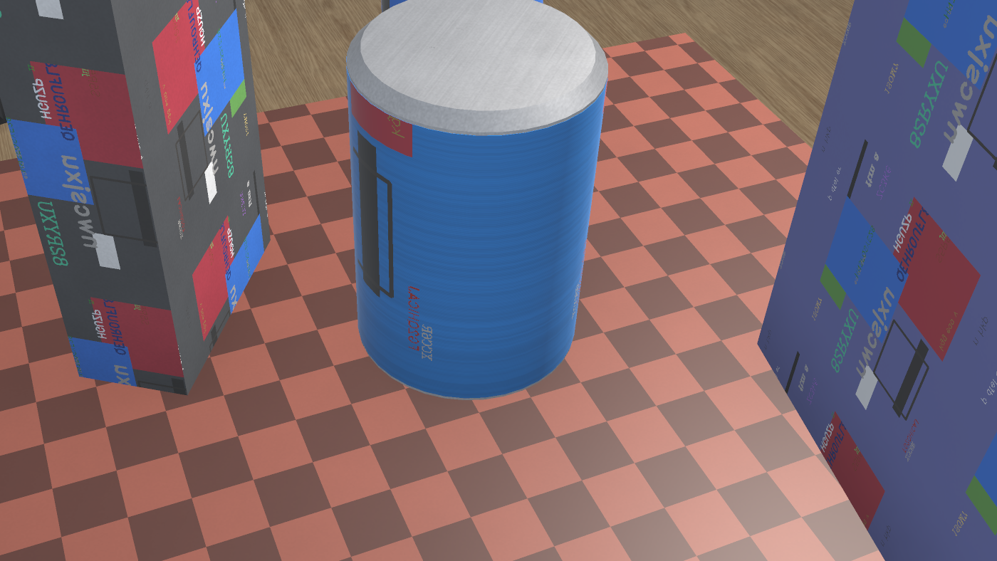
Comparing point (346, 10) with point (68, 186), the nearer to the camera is point (68, 186).
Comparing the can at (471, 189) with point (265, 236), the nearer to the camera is the can at (471, 189).
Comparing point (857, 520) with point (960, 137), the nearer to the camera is point (960, 137).
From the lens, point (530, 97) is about thirty centimetres away.
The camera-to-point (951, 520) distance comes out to twenty-nine centimetres.
